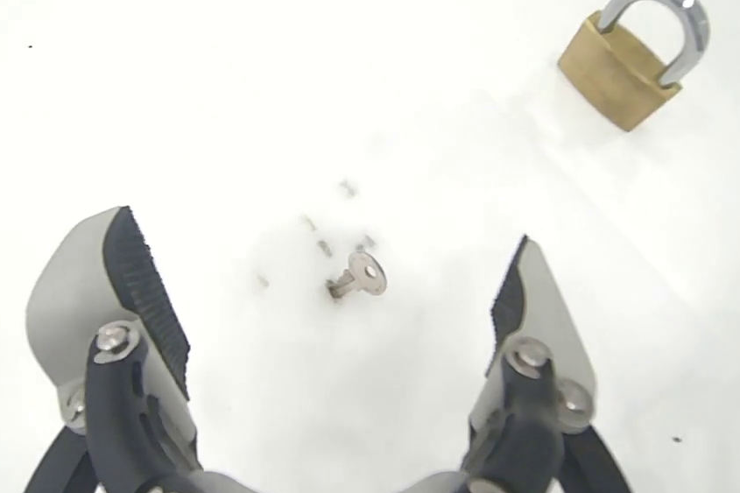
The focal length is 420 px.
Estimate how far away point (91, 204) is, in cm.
21.0
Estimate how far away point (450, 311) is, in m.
0.178
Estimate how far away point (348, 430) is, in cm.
17.5
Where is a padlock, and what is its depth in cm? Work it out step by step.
Location: (607, 61)
Edge pixels: (602, 10), (679, 87)
Apparent size = √((679 - 602)² + (87 - 10)²) = 109 px
Real size ≈ 4.1 cm
Distance = focal length · real size / apparent size = 420 · 4.1 / 109 = 15.8 cm
